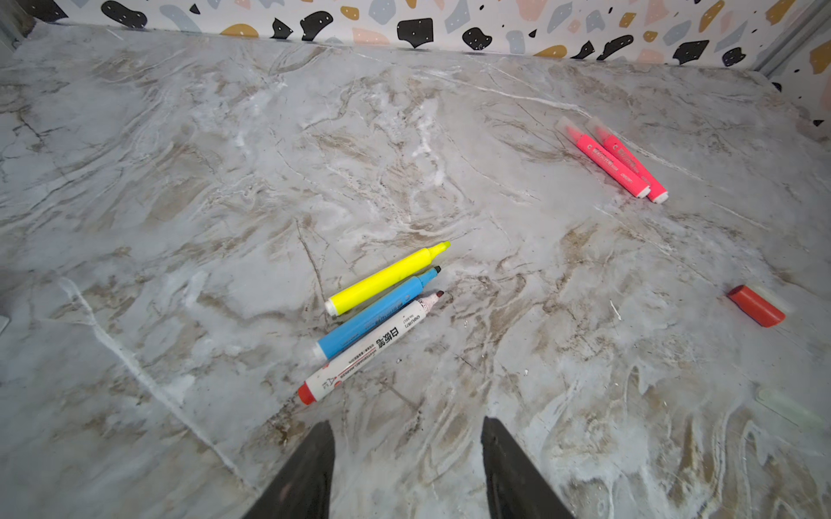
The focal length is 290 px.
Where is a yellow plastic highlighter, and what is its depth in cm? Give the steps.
Pixel: (379, 282)
Endpoints: (327, 310), (449, 242)
Apparent span = √((449 - 327)² + (310 - 242)²) = 140 px
Real span ≈ 12.2 cm
Distance = focal length × real span / apparent span = 290 × 12.2 / 140 = 25.3 cm
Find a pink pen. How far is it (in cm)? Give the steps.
Pixel: (598, 128)
Endpoints: (589, 120), (664, 201)
Apparent span = √((664 - 589)² + (201 - 120)²) = 110 px
Real span ≈ 13.5 cm
Distance = focal length × real span / apparent span = 290 × 13.5 / 110 = 35.6 cm
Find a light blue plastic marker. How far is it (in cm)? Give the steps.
Pixel: (344, 336)
Endpoints: (316, 355), (440, 269)
Apparent span = √((440 - 316)² + (355 - 269)²) = 151 px
Real span ≈ 11.9 cm
Distance = focal length × real span / apparent span = 290 × 11.9 / 151 = 22.9 cm
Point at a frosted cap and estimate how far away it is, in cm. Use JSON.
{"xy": [567, 126], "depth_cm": 37.8}
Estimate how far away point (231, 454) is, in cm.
18.9
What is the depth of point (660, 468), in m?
0.213
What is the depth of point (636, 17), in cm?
46.9
